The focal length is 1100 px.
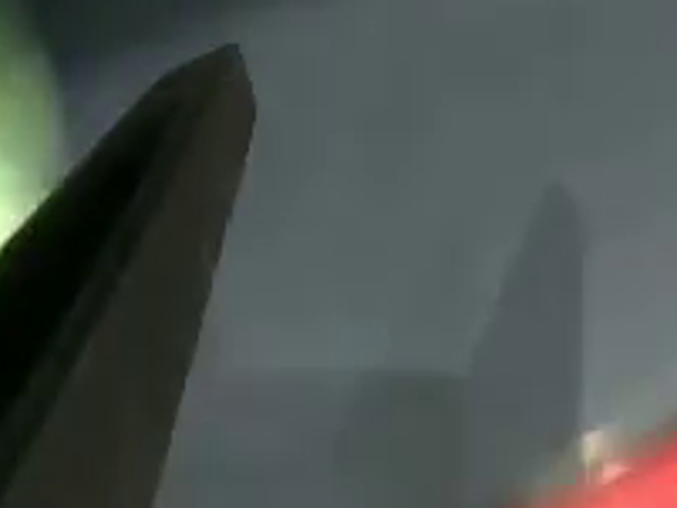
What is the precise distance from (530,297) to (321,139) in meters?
0.068

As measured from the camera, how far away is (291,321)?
0.282m

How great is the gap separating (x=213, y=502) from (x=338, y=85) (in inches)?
4.23

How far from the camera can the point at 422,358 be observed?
0.275 m

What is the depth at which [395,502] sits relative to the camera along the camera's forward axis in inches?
10.48

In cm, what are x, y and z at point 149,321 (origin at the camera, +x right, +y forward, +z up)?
(-1.6, 10.7, -0.6)

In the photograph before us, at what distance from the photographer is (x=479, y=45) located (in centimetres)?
29.9

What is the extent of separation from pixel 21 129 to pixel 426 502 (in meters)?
0.123

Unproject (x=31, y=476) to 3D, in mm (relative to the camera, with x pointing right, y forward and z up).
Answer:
(-20, 86, -15)

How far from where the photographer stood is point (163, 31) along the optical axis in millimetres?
310

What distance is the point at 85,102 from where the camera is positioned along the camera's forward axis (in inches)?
12.04

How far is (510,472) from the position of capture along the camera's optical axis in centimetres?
26.5

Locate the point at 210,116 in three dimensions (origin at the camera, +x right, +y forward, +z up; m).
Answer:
(-0.013, 0.120, 0.014)

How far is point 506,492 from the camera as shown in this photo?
26.4 centimetres

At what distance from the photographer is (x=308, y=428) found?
0.898 ft
